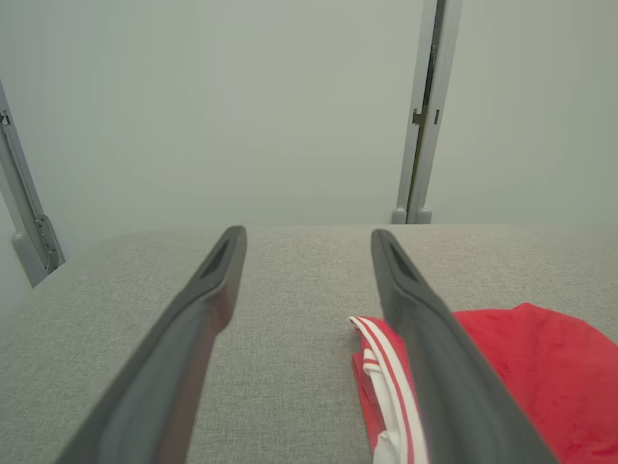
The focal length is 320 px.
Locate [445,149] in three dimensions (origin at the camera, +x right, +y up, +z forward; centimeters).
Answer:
(35.8, 21.6, 82.0)

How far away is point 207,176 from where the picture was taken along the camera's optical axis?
0.82 metres

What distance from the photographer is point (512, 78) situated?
0.75m

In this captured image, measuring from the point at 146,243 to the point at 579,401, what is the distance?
49.0cm

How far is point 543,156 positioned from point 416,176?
0.34 meters

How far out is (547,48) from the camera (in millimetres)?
719

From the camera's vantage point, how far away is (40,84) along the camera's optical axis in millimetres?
682

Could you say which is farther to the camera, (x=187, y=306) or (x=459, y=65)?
(x=459, y=65)

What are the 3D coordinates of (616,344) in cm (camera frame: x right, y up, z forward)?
(27.7, -10.2, 28.0)

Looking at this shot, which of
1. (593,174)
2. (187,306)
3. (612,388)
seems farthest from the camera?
(593,174)

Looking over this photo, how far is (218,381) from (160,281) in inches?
6.39

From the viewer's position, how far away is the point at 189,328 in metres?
0.07

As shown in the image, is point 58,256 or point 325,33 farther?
point 58,256

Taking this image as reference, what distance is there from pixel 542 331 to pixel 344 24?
0.70 meters

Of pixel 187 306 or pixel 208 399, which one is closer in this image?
pixel 187 306

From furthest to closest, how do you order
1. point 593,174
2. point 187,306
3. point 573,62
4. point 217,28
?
1. point 593,174
2. point 573,62
3. point 217,28
4. point 187,306

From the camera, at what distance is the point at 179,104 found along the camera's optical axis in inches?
28.79

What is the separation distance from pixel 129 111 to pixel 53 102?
182 millimetres

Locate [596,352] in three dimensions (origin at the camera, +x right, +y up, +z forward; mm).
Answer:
(223, -94, 243)

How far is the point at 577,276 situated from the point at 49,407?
0.54 meters

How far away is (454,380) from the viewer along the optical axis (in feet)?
0.21

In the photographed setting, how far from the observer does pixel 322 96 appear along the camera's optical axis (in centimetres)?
74.7

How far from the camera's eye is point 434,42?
2.363 feet
